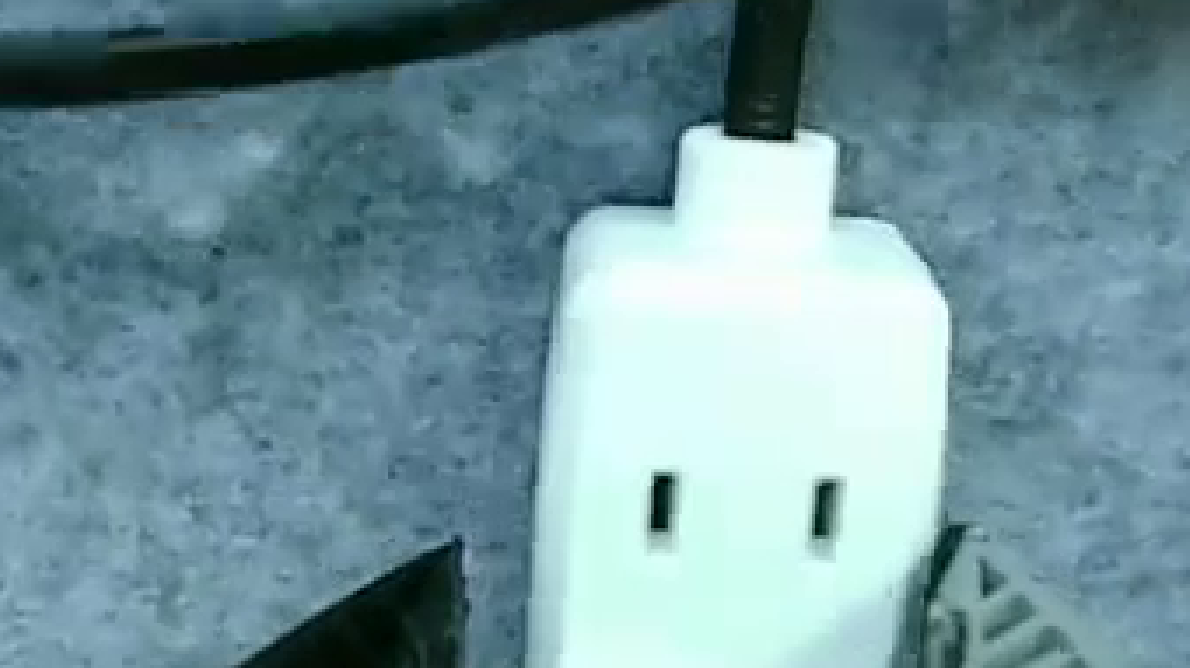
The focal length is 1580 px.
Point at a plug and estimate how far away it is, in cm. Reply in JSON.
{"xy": [740, 487], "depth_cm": 12.0}
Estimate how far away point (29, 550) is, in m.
0.141
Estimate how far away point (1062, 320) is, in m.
0.130
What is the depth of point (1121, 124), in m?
0.123
